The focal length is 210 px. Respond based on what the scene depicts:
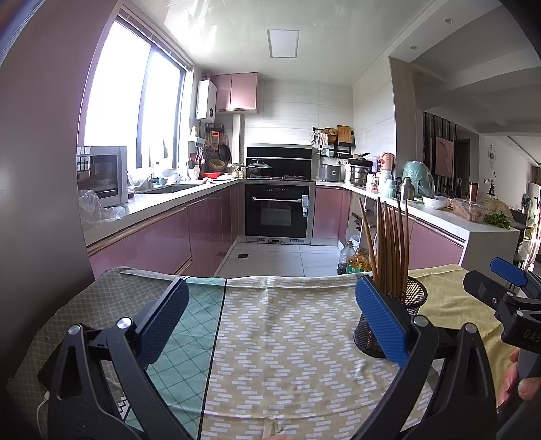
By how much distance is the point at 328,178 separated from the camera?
2.53 metres

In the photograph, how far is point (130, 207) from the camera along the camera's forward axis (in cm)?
69.3

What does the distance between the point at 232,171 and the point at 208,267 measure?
5.235 feet

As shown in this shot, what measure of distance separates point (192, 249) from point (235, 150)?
199.5cm

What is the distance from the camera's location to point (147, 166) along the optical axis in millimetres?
1418

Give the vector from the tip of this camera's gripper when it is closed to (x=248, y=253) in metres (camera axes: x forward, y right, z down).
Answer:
(2.196, -0.269, 0.344)

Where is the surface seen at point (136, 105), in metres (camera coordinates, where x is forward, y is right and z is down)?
(1.287, -1.142, -0.965)

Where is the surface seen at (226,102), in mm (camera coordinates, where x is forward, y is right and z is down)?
(2452, -614, -1583)

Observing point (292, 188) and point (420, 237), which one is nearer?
point (420, 237)

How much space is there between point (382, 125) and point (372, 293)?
2.28 metres

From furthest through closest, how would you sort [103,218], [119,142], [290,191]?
[290,191]
[119,142]
[103,218]

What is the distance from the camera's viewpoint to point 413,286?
0.793 ft

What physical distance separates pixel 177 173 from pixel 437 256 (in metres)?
2.16

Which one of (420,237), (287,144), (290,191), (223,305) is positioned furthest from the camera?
(287,144)

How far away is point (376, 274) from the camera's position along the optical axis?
0.26 meters

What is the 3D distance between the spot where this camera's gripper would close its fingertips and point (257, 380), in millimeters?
171

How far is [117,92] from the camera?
3.297ft

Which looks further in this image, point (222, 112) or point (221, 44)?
point (222, 112)

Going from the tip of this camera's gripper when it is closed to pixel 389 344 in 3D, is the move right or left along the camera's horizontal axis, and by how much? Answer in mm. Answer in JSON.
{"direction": "right", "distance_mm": 50}

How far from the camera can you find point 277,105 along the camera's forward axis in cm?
269.2

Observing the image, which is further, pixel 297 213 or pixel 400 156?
pixel 297 213

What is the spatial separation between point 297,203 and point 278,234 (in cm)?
45.1

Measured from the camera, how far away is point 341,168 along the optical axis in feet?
8.50

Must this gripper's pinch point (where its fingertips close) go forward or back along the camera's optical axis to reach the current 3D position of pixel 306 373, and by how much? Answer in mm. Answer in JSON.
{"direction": "forward", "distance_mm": 75}

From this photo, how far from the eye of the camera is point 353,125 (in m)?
2.70

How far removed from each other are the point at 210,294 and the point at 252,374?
18.5 centimetres

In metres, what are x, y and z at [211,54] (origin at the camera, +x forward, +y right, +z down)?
(1.762, -0.689, -1.888)
